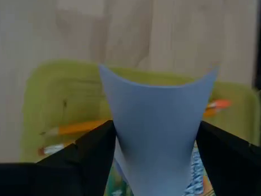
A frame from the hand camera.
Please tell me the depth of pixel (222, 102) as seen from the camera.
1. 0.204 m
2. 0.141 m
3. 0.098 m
1.
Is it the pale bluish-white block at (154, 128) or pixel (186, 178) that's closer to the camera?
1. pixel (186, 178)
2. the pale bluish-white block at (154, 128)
2.
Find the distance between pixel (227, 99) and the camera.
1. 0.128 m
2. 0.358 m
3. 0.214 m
3.
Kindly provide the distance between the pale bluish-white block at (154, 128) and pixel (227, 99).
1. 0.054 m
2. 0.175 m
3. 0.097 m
2.
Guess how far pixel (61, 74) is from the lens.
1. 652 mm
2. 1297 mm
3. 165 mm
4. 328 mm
3.
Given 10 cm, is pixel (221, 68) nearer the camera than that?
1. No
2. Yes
1.
